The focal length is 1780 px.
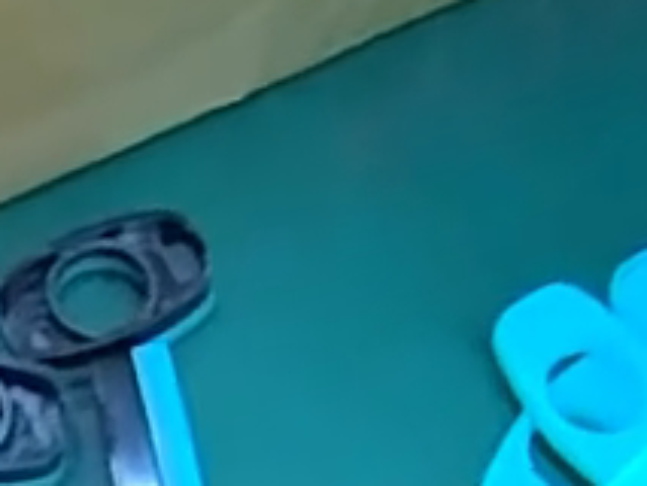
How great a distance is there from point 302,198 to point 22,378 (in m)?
0.054

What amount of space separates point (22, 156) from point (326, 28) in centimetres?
5.1

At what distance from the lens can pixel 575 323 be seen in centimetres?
26.1

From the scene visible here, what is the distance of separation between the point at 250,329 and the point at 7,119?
4.8cm

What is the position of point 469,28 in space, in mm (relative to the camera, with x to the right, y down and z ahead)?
(23, -35, 294)

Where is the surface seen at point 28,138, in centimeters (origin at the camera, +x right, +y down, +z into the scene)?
(-4.3, -1.5, 25.6)

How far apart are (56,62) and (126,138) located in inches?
1.16

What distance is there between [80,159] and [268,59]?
1.27 inches

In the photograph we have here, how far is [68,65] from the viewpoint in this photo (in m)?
0.244

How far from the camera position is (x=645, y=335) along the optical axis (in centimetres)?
26.5

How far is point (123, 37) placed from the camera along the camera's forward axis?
0.245 meters

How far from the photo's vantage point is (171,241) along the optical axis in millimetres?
261

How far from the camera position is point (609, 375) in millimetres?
261

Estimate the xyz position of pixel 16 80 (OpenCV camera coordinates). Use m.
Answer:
(-0.042, -0.022, 0.242)

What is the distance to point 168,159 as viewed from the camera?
0.905 feet

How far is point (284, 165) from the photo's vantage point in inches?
10.90

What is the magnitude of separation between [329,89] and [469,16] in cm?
2.6

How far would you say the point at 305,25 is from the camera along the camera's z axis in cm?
27.1
